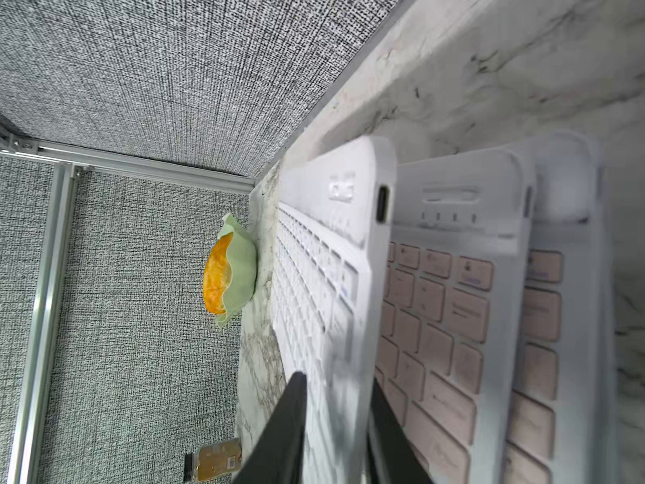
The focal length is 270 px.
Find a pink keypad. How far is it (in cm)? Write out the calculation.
Pixel: (430, 291)
Edge pixels: (426, 316), (431, 281)
Span in pixels = sqrt((431 - 426)**2 + (316 - 281)**2) = 35 px
Real span ~ 1.5 cm
Distance = focal length * real span / span in pixels = 270 * 1.5 / 35 = 11.6 cm
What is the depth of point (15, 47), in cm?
33.5
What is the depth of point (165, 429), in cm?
66.5
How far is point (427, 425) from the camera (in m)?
0.115
